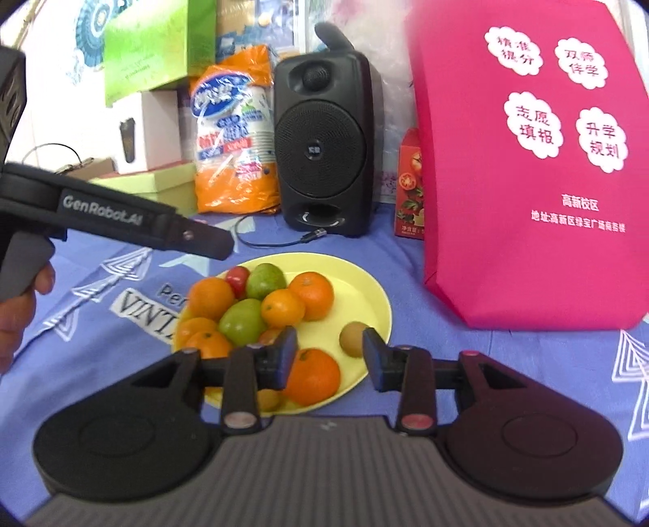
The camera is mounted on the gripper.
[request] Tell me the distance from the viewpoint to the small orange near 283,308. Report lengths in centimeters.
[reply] About 21.8 centimeters from the camera.
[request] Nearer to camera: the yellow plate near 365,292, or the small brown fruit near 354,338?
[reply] The small brown fruit is closest.
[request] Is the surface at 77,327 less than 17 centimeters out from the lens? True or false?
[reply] False
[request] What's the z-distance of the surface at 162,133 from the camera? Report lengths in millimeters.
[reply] About 462 millimeters.
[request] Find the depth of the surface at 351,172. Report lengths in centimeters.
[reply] The depth is 33.4 centimeters.
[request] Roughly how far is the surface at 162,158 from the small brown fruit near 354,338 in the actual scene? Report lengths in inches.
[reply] roughly 19.0 inches
